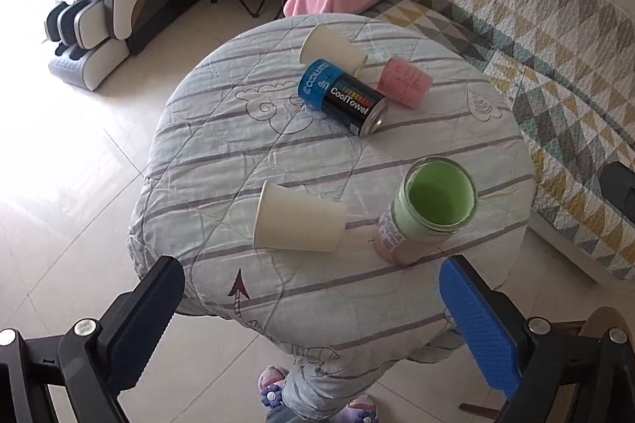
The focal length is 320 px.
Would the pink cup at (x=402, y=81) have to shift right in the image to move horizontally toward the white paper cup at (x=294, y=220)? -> no
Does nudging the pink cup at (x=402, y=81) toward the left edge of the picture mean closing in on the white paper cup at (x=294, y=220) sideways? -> yes
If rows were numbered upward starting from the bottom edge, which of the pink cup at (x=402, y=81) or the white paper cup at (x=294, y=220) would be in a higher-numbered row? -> the pink cup
